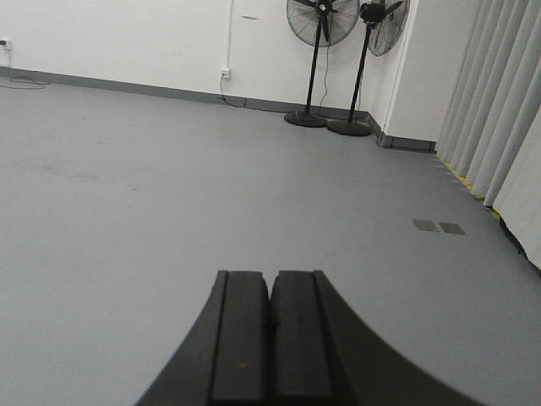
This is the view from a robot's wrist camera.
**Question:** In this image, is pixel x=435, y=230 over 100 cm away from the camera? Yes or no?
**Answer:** Yes

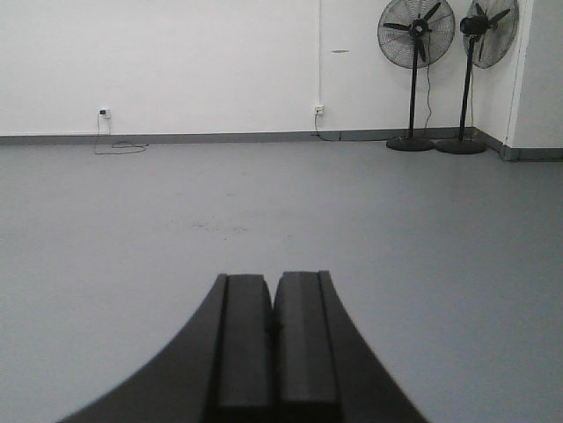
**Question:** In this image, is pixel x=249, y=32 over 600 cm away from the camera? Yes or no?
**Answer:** No

